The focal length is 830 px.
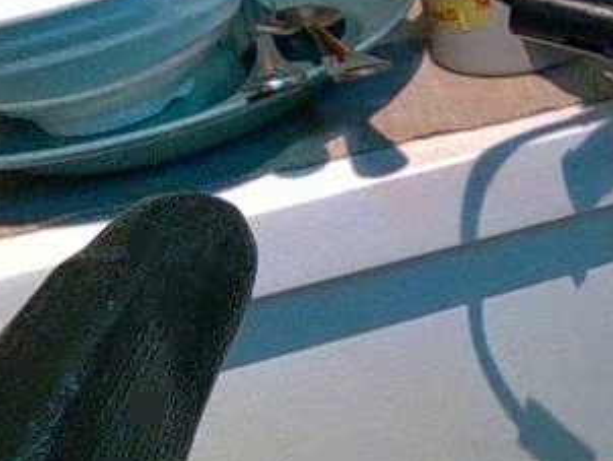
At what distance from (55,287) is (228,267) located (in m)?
0.024

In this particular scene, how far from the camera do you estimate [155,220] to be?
0.294 feet

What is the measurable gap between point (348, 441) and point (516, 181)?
137mm

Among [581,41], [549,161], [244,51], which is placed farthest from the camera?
[244,51]

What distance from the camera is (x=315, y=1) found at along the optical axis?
0.403m

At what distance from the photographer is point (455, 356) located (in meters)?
0.331

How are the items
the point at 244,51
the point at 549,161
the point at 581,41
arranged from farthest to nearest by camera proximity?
the point at 244,51 → the point at 549,161 → the point at 581,41

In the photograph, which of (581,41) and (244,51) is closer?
(581,41)

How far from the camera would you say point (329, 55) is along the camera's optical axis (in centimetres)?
29.8

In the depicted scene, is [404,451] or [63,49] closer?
[63,49]

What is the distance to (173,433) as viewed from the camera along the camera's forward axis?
85 millimetres

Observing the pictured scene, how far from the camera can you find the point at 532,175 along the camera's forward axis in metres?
0.279

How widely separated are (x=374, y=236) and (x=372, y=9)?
13.2 cm

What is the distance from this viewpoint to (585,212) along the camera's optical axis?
29.7 cm

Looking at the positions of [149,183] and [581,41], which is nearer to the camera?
[581,41]

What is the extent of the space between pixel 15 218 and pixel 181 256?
0.772 feet

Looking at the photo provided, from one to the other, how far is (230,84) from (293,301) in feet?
0.330

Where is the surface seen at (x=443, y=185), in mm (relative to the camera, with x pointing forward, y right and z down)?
(279, 47, -15)

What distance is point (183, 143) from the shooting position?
285 millimetres

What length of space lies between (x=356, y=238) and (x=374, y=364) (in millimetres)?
67

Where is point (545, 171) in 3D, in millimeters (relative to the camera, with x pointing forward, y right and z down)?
(279, 83, -20)

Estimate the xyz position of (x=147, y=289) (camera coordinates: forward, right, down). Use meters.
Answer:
(0.078, -0.014, 0.005)

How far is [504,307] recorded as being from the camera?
0.319 m
